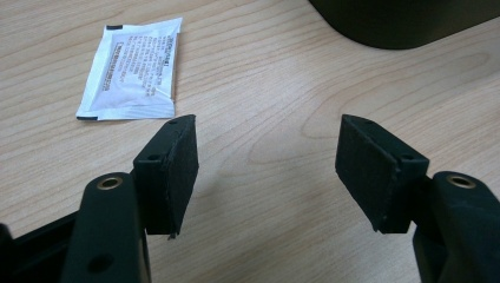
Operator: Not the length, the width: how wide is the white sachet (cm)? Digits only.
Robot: 4.7
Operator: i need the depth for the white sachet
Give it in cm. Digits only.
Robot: 13.7
